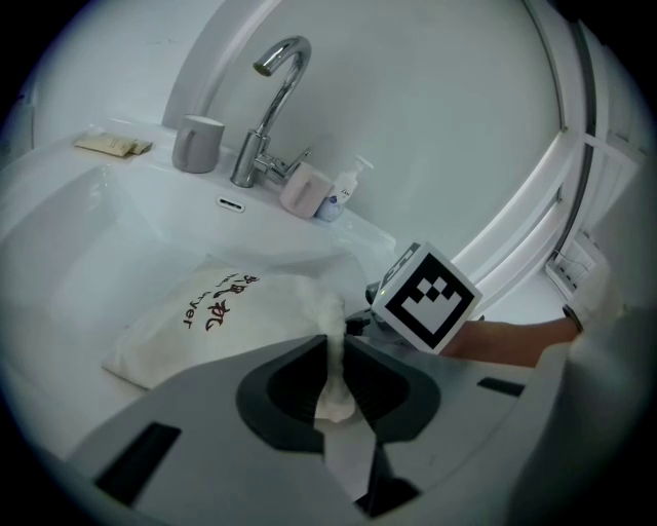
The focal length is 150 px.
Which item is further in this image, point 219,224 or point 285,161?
point 285,161

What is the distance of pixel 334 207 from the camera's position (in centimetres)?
34.3

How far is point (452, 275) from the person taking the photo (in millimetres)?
93

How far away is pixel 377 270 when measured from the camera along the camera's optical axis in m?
0.43

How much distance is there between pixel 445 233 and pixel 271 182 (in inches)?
35.90

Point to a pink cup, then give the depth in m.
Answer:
(306, 191), 0.274 m

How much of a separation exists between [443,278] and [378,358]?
0.07 metres

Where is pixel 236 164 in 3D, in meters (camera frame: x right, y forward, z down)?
(-0.183, 0.243, -0.185)

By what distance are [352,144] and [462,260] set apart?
3.778 ft

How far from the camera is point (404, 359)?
6.6 cm

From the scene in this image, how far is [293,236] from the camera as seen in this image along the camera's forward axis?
0.32 metres

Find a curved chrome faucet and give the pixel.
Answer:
(271, 111)

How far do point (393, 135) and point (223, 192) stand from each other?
1.730ft

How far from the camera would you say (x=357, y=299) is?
1.097ft

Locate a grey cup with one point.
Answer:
(198,145)

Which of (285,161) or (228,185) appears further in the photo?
(285,161)

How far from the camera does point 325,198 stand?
1.087 feet

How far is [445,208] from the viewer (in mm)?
648

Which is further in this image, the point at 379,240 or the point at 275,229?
the point at 379,240

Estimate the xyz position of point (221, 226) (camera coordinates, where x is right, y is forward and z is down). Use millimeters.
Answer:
(-217, 263, -67)
